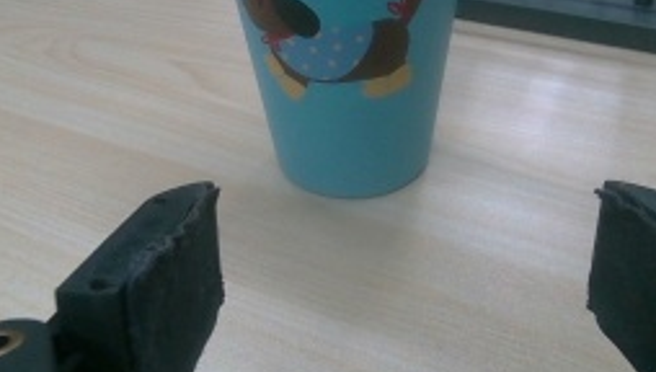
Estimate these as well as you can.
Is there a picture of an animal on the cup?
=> Yes, there is.
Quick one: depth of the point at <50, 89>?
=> 0.281 m.
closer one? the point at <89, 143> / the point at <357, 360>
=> The point at <357, 360>.
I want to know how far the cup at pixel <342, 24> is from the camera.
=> 0.154 m.
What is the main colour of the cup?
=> Blue
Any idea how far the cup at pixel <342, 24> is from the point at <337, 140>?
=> 0.042 m.
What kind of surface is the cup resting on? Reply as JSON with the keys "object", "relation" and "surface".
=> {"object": "cup", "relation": "on", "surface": "light wood-grain tabletop"}
